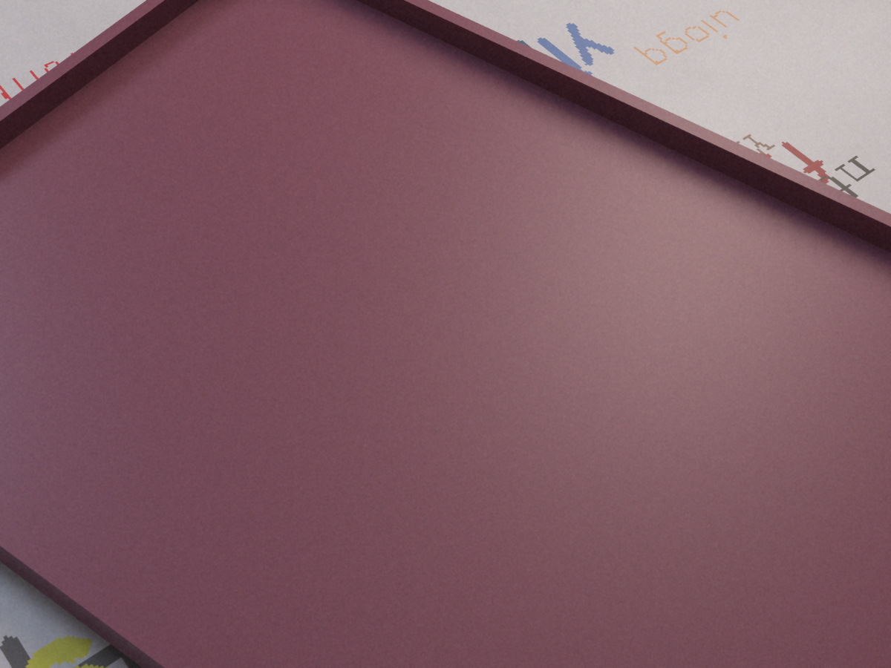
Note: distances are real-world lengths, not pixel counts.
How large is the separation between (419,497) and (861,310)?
0.357 feet

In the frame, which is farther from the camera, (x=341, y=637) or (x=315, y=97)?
(x=315, y=97)

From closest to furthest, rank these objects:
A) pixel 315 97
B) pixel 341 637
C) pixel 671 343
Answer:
pixel 341 637
pixel 671 343
pixel 315 97

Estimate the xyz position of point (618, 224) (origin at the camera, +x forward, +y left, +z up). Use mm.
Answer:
(292, -40, 25)

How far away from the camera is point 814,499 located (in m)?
0.25

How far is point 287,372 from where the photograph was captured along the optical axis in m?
0.26

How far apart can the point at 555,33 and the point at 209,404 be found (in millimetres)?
147

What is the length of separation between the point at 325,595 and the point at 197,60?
15.5 cm

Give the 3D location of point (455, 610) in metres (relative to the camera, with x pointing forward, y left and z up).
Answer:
(0.232, -0.002, -0.051)

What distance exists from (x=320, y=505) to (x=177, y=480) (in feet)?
0.10

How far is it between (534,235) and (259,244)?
0.06 metres

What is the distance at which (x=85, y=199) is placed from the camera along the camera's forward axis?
0.29m

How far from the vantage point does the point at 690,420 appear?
0.26 metres

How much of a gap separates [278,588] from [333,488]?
2.4cm

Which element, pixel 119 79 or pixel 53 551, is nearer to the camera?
pixel 53 551

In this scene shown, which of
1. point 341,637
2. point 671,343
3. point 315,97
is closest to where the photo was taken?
point 341,637

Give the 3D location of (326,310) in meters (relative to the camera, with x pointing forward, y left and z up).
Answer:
(0.274, 0.026, 0.005)

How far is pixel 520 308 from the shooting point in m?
0.28

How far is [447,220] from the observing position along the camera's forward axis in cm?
29.2

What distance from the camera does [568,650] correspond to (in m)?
0.23

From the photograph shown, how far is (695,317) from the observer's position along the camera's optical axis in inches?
10.86

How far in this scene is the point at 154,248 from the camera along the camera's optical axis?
284 millimetres
